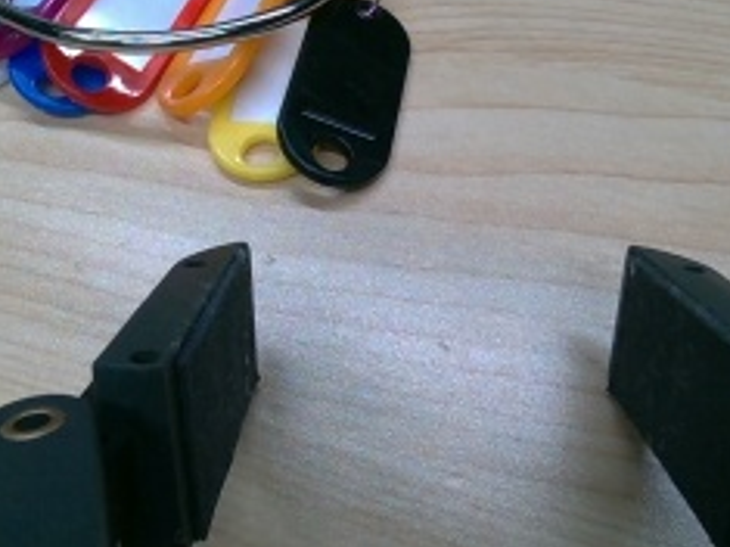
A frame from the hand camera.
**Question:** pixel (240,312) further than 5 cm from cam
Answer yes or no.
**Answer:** yes

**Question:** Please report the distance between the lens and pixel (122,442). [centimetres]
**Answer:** Maybe 6.5 cm.

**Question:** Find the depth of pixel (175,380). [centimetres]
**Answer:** Depth: 6.5 cm.

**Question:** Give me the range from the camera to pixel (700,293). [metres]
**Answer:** 0.079 m or so.

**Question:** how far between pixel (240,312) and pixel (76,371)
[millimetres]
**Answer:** About 39 mm.

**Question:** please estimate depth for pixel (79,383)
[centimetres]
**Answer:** 10.8 cm from the camera.

